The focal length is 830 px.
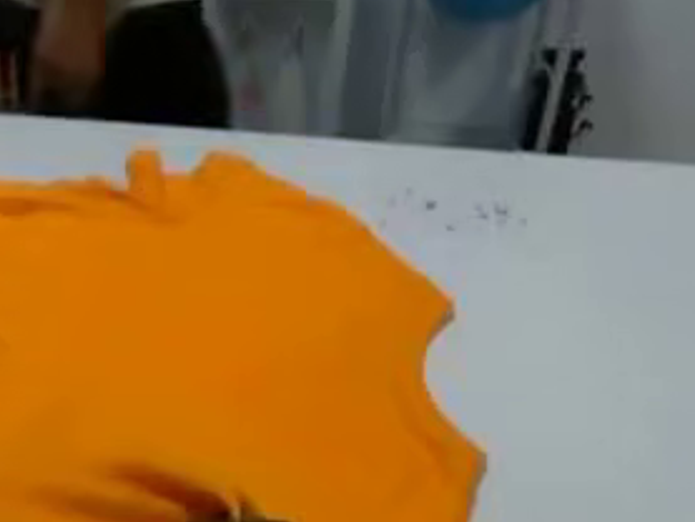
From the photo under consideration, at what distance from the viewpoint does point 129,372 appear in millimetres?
408

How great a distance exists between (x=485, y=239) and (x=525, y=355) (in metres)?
0.158

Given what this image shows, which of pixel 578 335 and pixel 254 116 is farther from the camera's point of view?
pixel 254 116

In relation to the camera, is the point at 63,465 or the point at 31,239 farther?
the point at 31,239

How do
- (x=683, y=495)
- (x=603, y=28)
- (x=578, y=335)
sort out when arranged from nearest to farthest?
(x=683, y=495), (x=578, y=335), (x=603, y=28)

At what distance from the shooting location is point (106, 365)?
413 millimetres

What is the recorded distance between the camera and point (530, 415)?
0.432m

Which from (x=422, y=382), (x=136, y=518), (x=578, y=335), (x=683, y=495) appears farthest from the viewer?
(x=578, y=335)

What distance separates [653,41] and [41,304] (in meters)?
1.892

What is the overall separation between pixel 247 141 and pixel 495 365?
0.388 metres

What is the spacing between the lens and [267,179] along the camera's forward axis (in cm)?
67.8

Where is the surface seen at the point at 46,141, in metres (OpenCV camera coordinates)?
(-0.271, -0.109, 0.726)

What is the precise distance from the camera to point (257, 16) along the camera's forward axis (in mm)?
1673

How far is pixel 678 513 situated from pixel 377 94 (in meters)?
1.773

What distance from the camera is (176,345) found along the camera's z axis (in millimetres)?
442

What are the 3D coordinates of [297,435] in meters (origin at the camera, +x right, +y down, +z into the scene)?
(-0.024, 0.081, 0.382)

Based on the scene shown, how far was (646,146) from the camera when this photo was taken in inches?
85.37

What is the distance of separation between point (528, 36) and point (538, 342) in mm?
1685

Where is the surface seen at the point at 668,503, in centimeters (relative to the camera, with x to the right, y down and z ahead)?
(13.7, 10.6, 38.3)

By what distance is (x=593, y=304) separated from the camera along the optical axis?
55.3 cm

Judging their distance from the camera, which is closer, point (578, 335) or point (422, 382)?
point (422, 382)

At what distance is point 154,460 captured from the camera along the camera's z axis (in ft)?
1.092

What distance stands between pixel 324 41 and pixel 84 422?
4.707ft
